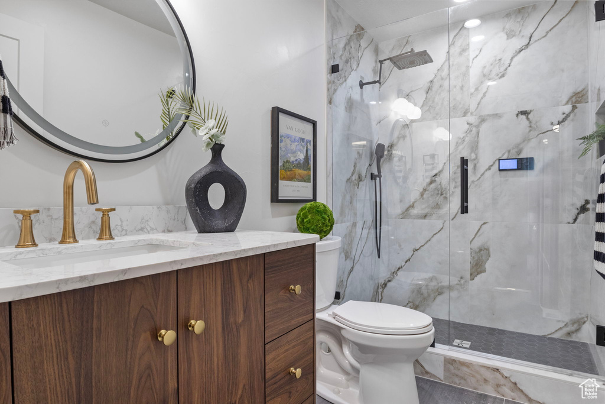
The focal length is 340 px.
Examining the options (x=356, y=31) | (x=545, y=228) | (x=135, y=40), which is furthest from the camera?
(x=356, y=31)

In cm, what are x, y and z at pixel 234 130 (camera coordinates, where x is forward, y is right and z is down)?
(162, -32, -34)

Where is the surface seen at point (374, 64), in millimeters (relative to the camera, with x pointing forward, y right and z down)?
(2414, 508, -965)

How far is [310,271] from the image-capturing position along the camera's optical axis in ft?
3.72

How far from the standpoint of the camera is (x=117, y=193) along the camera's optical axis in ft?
3.73

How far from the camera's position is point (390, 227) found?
239 cm

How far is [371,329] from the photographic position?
156 cm

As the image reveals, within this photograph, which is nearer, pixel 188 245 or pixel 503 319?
pixel 188 245

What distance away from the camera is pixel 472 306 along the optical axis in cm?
227

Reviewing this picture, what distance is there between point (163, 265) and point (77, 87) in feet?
2.39

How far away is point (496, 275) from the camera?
222 cm

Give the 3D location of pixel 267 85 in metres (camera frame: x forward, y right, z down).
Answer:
(1.86, -0.19, -0.63)

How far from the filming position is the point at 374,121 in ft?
7.85

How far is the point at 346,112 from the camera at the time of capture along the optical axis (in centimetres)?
244

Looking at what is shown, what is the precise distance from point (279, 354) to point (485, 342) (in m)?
1.65

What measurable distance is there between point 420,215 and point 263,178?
1.15m

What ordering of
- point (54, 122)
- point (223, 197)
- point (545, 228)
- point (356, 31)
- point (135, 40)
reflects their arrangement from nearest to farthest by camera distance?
point (54, 122) < point (135, 40) < point (223, 197) < point (545, 228) < point (356, 31)

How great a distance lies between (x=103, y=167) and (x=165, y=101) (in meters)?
0.34

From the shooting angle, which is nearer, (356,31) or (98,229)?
(98,229)

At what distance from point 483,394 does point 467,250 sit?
33.3 inches

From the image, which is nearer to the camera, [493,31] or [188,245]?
[188,245]

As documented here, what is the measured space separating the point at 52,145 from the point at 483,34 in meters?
2.48

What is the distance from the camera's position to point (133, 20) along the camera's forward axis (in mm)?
1193
